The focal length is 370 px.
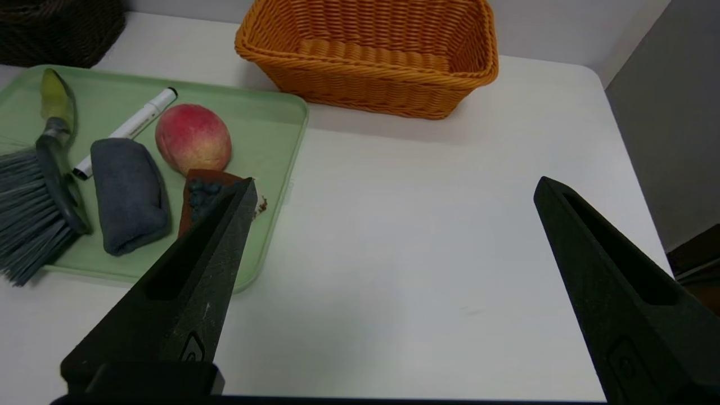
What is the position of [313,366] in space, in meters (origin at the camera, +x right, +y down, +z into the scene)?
(-0.041, 0.132, 0.297)

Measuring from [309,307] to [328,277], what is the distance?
0.033 meters

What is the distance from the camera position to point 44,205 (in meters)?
0.337

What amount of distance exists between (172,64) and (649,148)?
2.915 ft

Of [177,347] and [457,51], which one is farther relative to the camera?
[457,51]

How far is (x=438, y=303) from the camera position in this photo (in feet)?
1.087

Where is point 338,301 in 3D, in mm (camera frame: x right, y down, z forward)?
(-22, 87, 327)

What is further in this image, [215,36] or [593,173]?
[215,36]

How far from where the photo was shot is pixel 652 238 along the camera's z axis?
382mm

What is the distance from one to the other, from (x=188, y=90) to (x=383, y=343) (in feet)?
1.279

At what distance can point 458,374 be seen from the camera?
299mm

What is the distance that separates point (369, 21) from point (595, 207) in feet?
1.231

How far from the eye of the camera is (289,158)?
41.1 cm

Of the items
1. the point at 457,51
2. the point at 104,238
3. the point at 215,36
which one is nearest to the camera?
the point at 104,238

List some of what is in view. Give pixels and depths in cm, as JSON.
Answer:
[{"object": "tray", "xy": [275, 146], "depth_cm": 42.0}, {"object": "cake slice", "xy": [196, 194], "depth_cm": 32.1}]

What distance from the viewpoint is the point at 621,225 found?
1.278 feet

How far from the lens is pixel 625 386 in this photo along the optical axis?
73 mm

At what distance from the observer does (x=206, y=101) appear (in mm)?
456
